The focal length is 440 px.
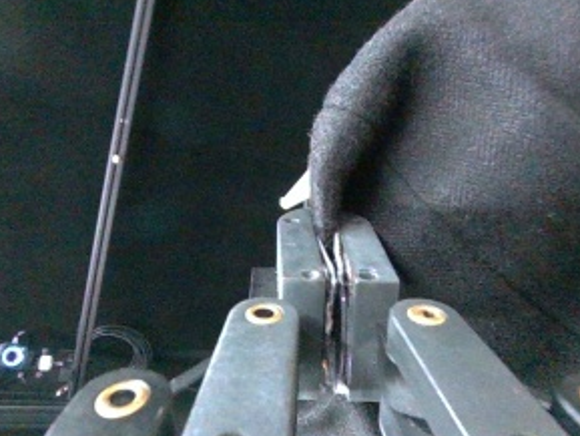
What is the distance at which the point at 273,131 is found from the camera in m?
1.213

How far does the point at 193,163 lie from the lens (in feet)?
3.845

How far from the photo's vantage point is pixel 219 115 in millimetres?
1156

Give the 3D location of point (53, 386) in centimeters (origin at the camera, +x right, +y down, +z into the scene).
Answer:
(-65.5, 46.6, 118.8)

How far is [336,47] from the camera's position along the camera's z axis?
119.9cm

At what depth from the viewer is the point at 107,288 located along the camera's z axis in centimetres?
119.3

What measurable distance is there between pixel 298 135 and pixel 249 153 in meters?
0.147

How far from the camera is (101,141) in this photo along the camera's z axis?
107.4cm

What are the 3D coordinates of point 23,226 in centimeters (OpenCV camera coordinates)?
(-67.0, 2.0, 107.7)

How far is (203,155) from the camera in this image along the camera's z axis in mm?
1174

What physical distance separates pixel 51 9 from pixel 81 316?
2.547ft

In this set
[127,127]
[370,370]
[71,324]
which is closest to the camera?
[370,370]

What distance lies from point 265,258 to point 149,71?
0.607 m

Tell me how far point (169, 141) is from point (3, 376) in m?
0.775

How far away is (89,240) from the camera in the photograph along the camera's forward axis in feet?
3.728

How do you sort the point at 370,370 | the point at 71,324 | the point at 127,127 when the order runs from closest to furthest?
1. the point at 370,370
2. the point at 127,127
3. the point at 71,324

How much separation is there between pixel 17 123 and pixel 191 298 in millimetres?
639

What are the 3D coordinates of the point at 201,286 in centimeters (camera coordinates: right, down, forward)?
(-26.0, 20.0, 128.0)

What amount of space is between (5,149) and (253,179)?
0.617 meters

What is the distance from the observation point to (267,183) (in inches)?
49.23

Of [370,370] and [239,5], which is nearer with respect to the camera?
[370,370]

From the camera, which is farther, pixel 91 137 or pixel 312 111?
pixel 312 111
